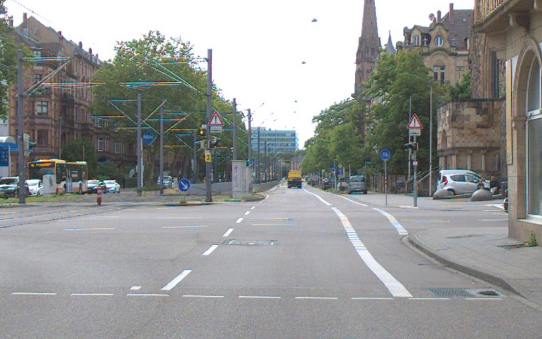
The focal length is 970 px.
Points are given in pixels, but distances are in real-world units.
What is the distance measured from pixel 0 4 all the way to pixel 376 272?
233 feet

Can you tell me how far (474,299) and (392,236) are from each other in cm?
1301

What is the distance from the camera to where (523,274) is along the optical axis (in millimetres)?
13964

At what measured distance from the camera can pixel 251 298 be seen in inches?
468

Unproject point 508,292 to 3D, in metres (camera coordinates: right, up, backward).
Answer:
(3.12, -1.54, -12.66)

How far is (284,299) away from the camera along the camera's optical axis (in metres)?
11.9

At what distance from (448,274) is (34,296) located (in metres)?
6.85

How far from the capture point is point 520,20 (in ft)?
64.4

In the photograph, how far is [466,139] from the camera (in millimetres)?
71607

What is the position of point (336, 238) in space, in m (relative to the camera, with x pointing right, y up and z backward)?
(1.62, -1.62, -23.92)

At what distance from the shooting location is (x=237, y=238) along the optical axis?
2348cm

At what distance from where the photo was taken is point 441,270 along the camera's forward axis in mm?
16278

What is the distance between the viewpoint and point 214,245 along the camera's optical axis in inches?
841

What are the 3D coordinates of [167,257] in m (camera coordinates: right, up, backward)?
(-1.87, -1.52, -17.72)

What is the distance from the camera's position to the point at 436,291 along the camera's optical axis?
12833 millimetres
